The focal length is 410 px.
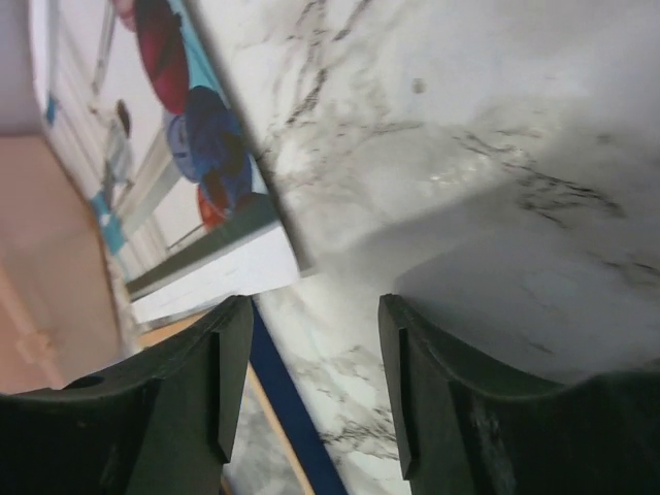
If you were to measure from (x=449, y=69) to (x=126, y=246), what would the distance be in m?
0.41

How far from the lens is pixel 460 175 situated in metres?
0.11

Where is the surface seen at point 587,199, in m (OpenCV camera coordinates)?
(0.058, -0.011, 0.091)

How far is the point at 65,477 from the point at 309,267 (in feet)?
0.45

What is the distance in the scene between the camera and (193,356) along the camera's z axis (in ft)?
0.29

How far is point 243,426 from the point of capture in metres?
0.36

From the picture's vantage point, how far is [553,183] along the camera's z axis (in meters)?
0.10

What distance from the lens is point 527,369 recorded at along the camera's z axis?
0.12 meters

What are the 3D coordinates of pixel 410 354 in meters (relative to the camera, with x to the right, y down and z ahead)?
(0.019, 0.025, 0.097)

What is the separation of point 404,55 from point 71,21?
307 millimetres

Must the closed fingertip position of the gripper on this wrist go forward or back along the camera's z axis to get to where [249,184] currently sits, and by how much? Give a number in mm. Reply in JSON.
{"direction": "forward", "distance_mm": 39}

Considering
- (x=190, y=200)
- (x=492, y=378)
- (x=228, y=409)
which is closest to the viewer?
(x=492, y=378)

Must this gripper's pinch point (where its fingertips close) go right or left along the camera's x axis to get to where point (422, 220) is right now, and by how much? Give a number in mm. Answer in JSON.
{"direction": "right", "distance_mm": 34}

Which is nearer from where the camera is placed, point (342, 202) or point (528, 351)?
point (528, 351)

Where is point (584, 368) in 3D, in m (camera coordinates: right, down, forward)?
(0.067, 0.032, 0.106)

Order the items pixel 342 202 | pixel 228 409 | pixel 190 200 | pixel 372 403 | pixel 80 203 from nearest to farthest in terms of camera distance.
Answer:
pixel 228 409 → pixel 342 202 → pixel 372 403 → pixel 190 200 → pixel 80 203

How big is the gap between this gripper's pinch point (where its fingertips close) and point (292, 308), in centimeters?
6.7

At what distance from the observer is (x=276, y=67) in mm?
152

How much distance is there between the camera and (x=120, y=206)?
1.267 ft

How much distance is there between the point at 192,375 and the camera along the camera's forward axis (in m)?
0.09

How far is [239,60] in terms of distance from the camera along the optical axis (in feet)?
0.55

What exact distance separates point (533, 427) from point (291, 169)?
0.14 metres

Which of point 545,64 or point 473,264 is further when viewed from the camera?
point 473,264

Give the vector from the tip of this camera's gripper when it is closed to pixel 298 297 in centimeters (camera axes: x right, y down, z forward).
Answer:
(-1.1, 0.4, 5.5)

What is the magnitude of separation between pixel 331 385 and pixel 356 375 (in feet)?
0.09
